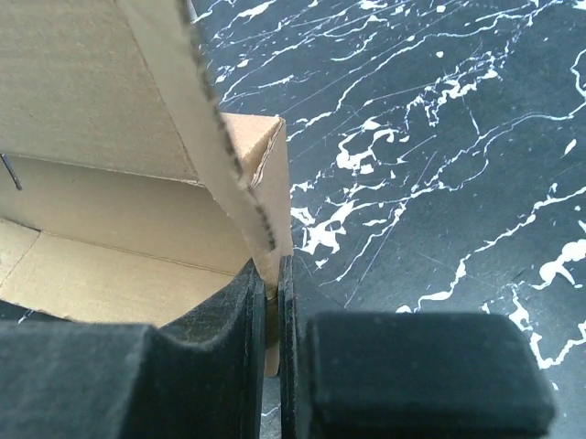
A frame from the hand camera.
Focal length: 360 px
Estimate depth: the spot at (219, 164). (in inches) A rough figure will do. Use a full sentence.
In camera coordinates, the spot at (219, 164) has a depth of 3 inches.
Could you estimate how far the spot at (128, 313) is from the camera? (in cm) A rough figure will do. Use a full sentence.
From where the picture was taken, the spot at (128, 313) is about 18 centimetres away.
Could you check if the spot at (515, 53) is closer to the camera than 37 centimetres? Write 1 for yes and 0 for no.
1
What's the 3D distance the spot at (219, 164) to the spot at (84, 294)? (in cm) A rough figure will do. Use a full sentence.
A straight line from the spot at (219, 164) to the spot at (84, 294) would be 16 centimetres long.
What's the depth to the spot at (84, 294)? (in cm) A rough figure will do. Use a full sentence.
Seen from the camera, the spot at (84, 294) lies at a depth of 20 centimetres.
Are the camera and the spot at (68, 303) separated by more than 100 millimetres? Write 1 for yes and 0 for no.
1
